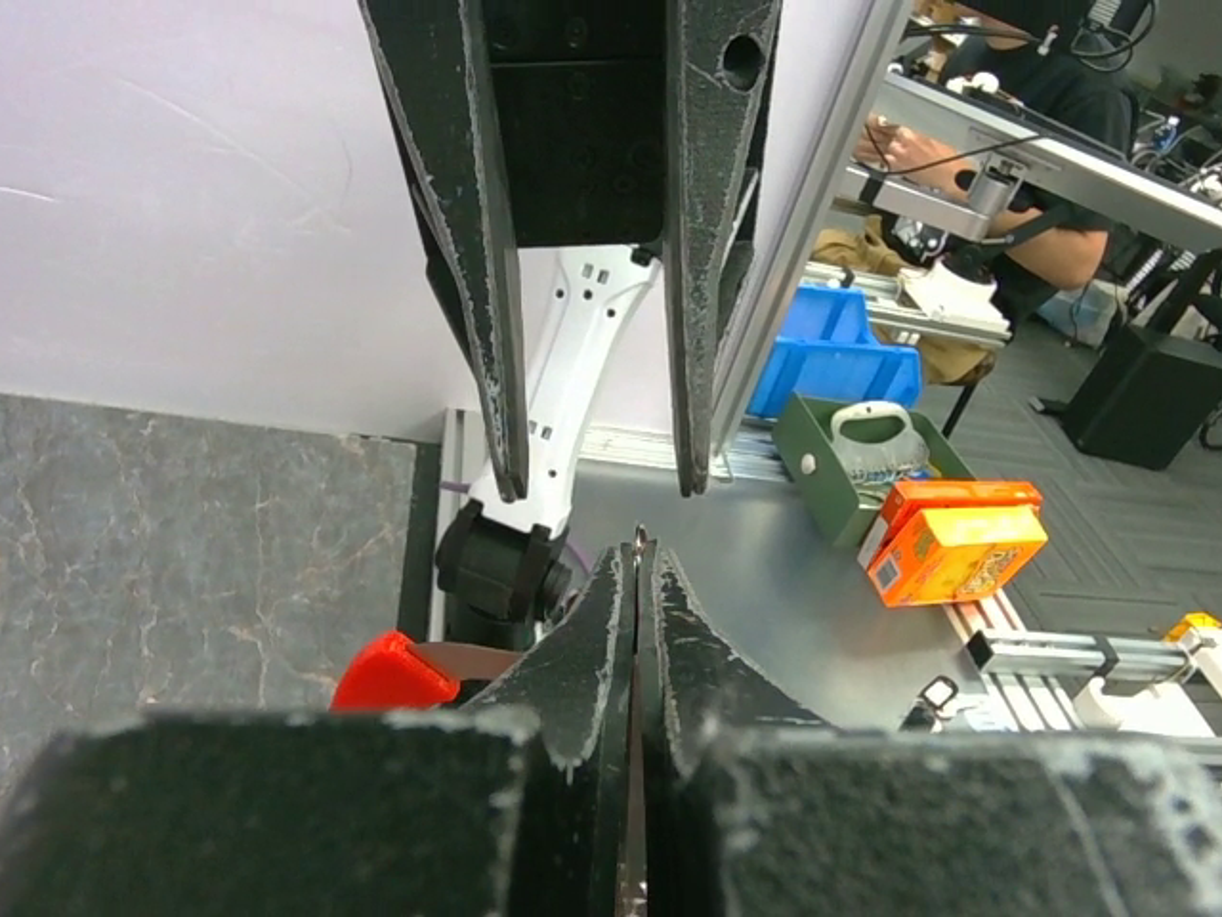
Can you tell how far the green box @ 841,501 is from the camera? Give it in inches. 33.2 in
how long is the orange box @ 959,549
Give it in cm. 15.8 cm
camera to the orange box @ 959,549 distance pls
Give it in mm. 758 mm
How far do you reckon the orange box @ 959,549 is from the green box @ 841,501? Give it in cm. 13.0 cm
